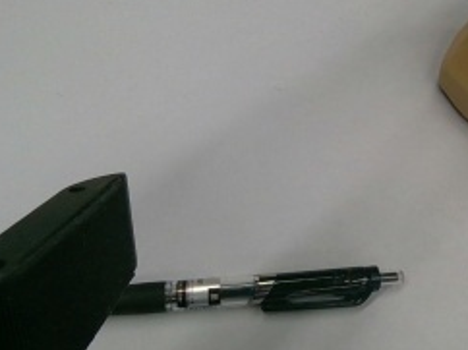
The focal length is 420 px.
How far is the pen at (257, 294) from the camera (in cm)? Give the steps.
Actual size: about 1.2 cm
Edge pixels: (256, 276), (259, 306)
Size in the image = sqrt((259 - 256)^2 + (306 - 276)^2) = 30 px
Depth = focal length * actual size / size in the image = 420 * 1.2 / 30 = 16.8 cm
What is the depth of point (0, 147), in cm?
18.2
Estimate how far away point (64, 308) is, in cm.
6.9
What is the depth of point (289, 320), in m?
0.17
